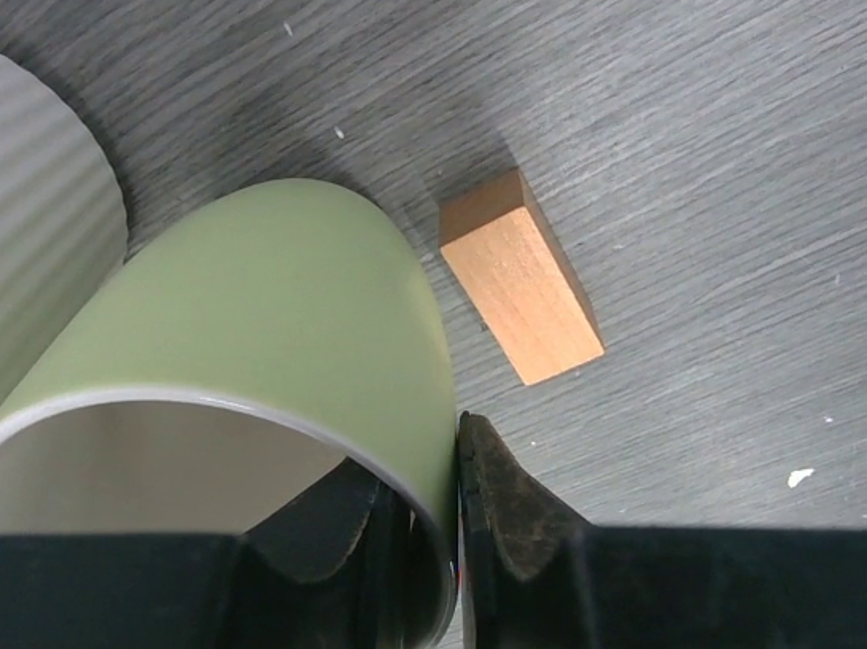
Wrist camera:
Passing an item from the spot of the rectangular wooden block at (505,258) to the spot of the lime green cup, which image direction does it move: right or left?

left

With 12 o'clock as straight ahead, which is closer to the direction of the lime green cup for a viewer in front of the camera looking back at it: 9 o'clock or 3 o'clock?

3 o'clock

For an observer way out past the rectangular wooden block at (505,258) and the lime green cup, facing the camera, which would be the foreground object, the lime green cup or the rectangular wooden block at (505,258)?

the rectangular wooden block

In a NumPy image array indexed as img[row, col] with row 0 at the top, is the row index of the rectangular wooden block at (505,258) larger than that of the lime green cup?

no

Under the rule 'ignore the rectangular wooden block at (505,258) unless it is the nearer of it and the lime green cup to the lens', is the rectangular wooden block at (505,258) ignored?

yes

